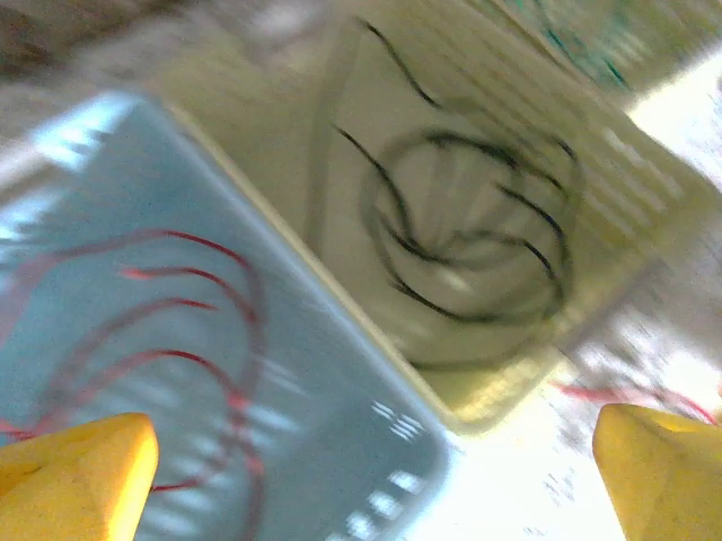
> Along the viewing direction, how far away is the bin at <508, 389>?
About 0.207 m
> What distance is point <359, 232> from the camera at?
About 0.321 m
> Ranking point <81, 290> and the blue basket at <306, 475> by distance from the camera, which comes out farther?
Point <81, 290>
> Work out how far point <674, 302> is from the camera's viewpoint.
About 0.305 m
